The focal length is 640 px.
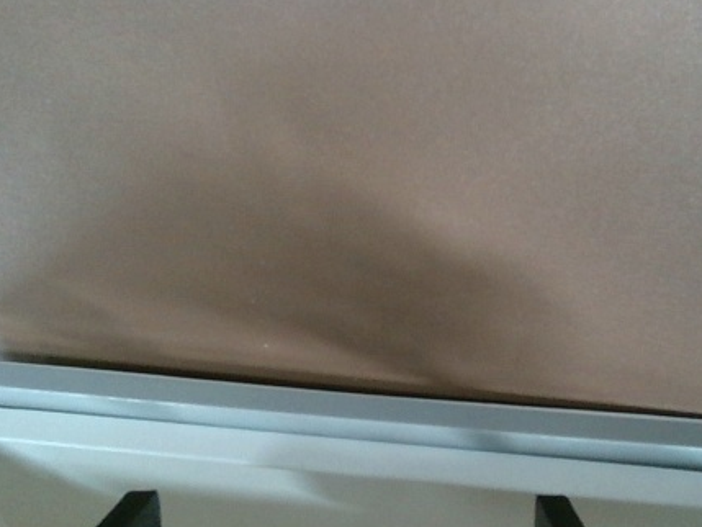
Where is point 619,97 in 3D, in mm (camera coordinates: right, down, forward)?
(58, -36, 134)

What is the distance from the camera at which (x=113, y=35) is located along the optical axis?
0.486 ft

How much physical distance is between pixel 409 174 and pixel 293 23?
42mm

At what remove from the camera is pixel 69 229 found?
0.596ft

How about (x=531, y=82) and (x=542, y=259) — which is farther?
(x=542, y=259)

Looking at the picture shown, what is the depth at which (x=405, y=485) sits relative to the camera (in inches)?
6.75

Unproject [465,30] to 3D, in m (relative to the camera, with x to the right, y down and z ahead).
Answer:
(0.024, -0.049, 0.133)

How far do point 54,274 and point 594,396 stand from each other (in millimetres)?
163

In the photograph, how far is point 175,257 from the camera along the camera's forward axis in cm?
18.0

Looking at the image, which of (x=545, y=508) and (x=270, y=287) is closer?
(x=545, y=508)

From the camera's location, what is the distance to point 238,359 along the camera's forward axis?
0.20m

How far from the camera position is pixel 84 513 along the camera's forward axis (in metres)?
0.20

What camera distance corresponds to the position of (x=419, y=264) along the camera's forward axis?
16.7cm

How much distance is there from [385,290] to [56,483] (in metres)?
0.12

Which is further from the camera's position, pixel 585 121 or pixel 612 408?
pixel 612 408

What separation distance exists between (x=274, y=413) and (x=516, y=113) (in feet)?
0.34

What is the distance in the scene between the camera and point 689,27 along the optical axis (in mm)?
124

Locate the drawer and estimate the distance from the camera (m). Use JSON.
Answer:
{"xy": [352, 421], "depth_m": 0.179}
